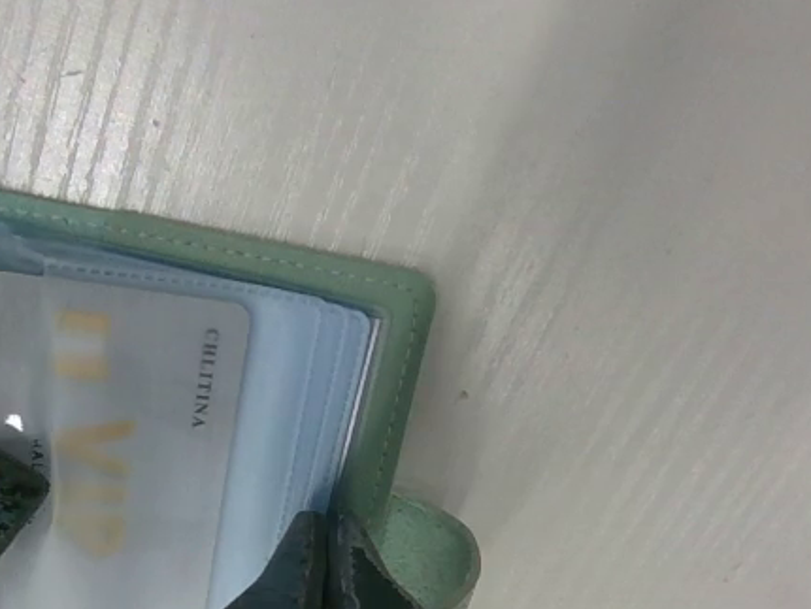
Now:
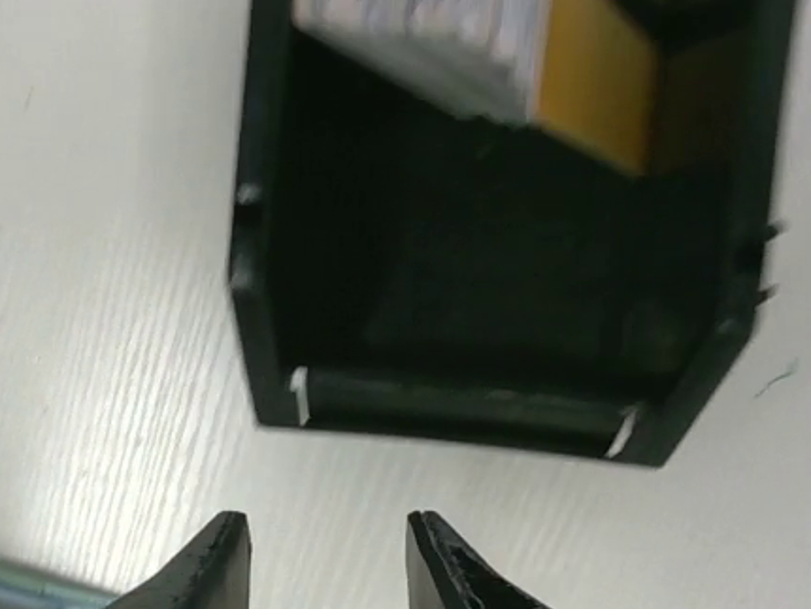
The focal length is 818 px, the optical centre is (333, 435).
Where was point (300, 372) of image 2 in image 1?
out of view
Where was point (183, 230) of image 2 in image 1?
out of view
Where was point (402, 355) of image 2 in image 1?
out of view
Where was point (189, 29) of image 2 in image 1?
out of view
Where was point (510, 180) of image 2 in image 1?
out of view
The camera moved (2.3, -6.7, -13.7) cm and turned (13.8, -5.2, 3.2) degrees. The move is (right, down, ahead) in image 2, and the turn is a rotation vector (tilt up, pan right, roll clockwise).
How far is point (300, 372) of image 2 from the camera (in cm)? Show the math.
Same point in image 1: out of view, so can't triangulate
Depth: about 23.2 cm
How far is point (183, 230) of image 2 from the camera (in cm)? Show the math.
Same point in image 1: out of view, so can't triangulate
Depth: about 26.7 cm
